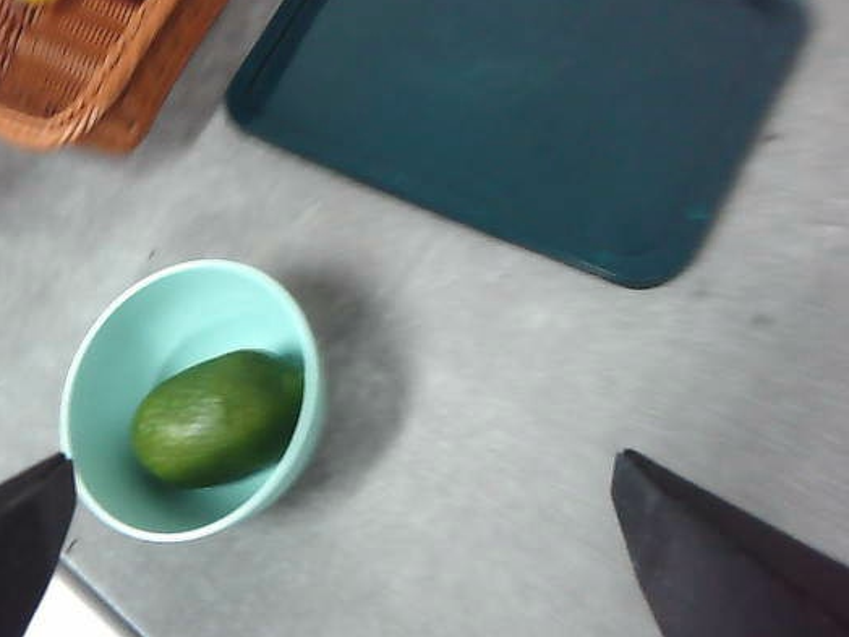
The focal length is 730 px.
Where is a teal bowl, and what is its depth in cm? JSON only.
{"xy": [198, 310], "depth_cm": 34.6}
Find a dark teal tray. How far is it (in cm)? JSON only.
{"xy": [563, 99], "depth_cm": 35.5}
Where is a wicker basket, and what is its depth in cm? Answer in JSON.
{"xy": [29, 75], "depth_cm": 48.8}
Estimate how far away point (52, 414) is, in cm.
39.4
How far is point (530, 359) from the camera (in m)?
0.319
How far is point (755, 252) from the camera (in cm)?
30.3
